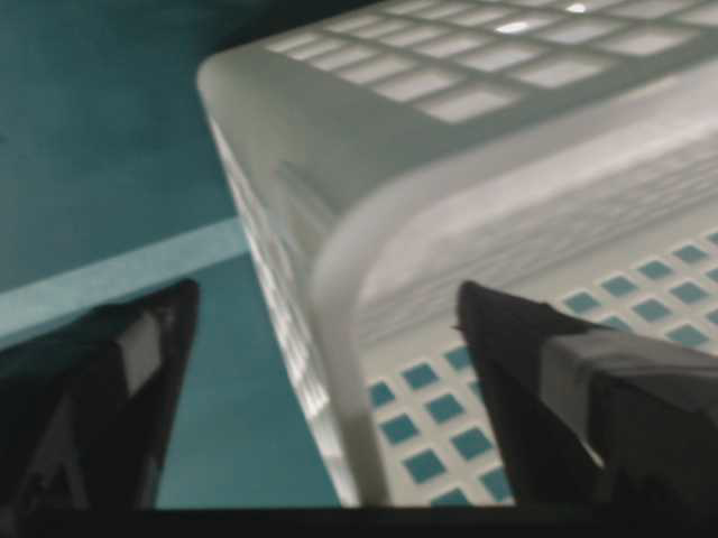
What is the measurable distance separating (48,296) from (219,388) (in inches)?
2.55

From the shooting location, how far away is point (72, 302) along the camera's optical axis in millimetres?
201

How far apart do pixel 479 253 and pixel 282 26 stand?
0.352ft

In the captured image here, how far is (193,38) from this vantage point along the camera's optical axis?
0.599 ft

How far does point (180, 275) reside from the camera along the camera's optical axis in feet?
0.693

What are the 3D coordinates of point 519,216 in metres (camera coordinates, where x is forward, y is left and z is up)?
(0.252, -0.061, 0.017)

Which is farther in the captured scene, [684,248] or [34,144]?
[684,248]

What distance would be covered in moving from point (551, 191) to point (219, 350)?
0.418 ft

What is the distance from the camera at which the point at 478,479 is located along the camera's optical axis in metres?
0.204

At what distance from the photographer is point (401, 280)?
243 mm

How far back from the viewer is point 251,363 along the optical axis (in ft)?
0.778

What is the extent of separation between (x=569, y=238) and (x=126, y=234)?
0.159 metres

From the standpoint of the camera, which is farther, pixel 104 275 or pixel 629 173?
pixel 629 173

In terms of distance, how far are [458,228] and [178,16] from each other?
4.51 inches

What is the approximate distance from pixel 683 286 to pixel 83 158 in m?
0.207

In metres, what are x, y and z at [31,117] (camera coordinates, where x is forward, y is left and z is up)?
(0.175, 0.077, 0.036)

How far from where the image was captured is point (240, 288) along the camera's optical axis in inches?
8.74

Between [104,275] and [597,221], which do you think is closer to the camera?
[104,275]

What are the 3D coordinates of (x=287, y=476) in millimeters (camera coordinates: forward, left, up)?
(268, 22, -80)

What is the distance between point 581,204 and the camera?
0.261 metres

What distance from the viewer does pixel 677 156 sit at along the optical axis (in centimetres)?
27.0
